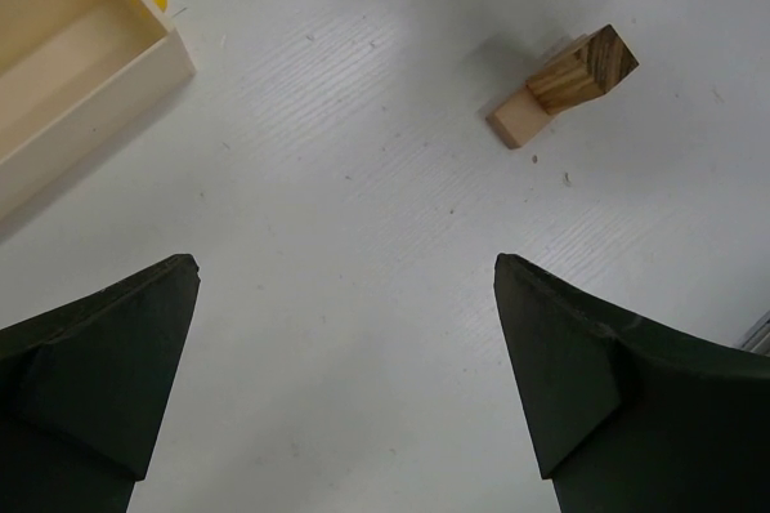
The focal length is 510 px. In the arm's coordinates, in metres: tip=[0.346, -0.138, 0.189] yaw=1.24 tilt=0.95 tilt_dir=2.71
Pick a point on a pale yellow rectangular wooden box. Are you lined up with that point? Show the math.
Pale yellow rectangular wooden box: at (62, 49)
Spot straight below the gripper: (313, 251)
Gap right in the picture ≈ -0.152 m
Gap up in the picture ≈ 0.123 m
Picture right, in the arm's axes = (cos(yaw), sin(yaw)) = (cos(1.24), sin(1.24)) = (0.325, 0.946)
Picture up, in the arm's axes = (-sin(yaw), cos(yaw)) = (-0.946, 0.325)
Move = gap right * picture right + gap up * picture up = -0.152 * (0.325, 0.946) + 0.123 * (-0.946, 0.325) = (-0.166, -0.104) m
Target = tip + move = (0.346, -0.138) + (-0.166, -0.104) = (0.180, -0.242) m
Distance to move = sqrt((-0.166)^2 + (-0.104)^2) = 0.196 m
Lined up (within 0.02 m)? 0.196 >= 0.02, so no
